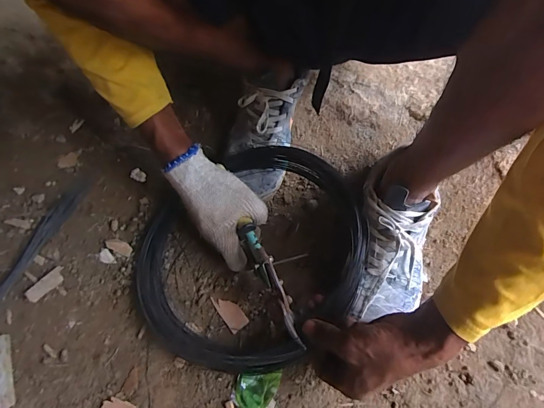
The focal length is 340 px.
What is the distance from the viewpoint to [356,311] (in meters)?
0.431

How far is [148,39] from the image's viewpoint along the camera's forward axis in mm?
287

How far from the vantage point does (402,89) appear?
0.582 meters

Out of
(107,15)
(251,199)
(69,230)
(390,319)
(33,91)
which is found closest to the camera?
(107,15)

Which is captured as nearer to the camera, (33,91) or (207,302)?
(207,302)

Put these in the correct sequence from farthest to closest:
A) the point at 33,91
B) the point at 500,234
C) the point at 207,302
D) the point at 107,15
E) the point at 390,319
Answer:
the point at 33,91 → the point at 207,302 → the point at 390,319 → the point at 500,234 → the point at 107,15

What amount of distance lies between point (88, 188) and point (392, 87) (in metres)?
0.537

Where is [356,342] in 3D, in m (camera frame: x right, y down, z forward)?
(0.085, 0.139, 0.340)

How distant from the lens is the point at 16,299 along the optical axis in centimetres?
47.2

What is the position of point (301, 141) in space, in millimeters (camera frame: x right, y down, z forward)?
(51, -110, 590)

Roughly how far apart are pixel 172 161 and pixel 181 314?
212mm

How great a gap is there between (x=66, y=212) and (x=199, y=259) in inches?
8.77

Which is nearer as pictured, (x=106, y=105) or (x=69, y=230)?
(x=69, y=230)

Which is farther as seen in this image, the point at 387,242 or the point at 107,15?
the point at 387,242

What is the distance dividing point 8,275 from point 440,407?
1.955 feet

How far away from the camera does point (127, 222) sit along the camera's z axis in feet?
1.736

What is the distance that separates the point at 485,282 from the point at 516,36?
7.49 inches

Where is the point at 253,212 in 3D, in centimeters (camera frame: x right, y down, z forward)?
(-2.2, 1.1, 42.1)

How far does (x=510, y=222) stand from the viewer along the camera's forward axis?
0.289 metres

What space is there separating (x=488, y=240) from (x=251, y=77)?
391 millimetres

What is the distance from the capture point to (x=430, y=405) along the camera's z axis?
0.412 meters

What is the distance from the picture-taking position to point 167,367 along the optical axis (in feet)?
1.405

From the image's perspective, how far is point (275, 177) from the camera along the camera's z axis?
531mm
